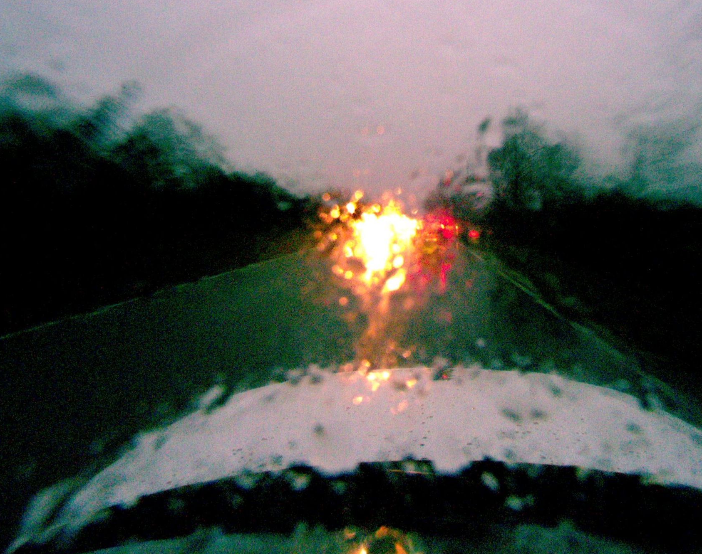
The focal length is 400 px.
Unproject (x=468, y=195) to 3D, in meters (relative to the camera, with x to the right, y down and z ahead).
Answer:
(14.55, -9.89, 47.45)

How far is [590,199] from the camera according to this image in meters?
12.2

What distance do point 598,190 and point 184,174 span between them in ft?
57.6

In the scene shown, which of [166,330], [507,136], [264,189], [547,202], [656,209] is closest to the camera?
[166,330]

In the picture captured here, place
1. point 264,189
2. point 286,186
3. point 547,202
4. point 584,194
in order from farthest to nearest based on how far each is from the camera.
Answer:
point 286,186
point 264,189
point 547,202
point 584,194

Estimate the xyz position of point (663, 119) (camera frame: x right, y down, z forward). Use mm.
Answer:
(8969, -4395, 9834)

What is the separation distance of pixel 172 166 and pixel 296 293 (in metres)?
12.9

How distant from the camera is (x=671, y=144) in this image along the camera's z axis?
9.66 meters

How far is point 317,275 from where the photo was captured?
11.2 metres

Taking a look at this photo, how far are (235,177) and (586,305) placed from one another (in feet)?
67.4

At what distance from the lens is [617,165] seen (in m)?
10.9

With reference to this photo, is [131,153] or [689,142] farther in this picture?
[131,153]

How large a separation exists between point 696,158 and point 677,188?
6.37 feet

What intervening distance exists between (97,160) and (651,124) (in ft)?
58.9

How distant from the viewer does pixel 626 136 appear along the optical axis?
10854 millimetres

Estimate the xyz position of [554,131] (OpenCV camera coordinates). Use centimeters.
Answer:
(990, -691, 1758)

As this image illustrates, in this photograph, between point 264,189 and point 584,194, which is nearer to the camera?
point 584,194

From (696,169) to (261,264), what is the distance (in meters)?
13.3

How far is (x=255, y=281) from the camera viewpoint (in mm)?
10330

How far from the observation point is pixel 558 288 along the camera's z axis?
820 cm

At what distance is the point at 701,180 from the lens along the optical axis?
7.85 meters

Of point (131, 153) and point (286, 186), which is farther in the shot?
point (286, 186)

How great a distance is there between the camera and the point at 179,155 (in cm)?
2099
